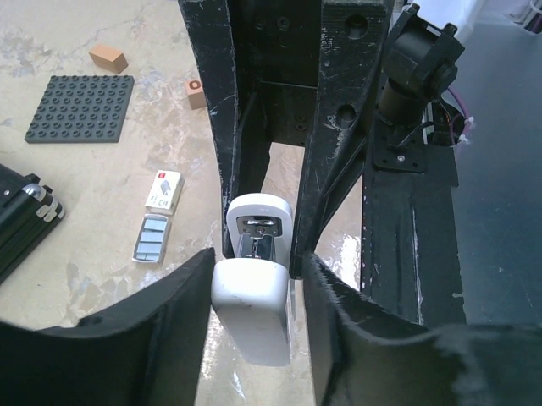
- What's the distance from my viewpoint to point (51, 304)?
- 35.8 centimeters
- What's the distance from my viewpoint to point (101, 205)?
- 41.7 centimeters
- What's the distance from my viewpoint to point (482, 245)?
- 39.1 centimeters
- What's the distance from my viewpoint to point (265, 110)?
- 17.7 centimeters
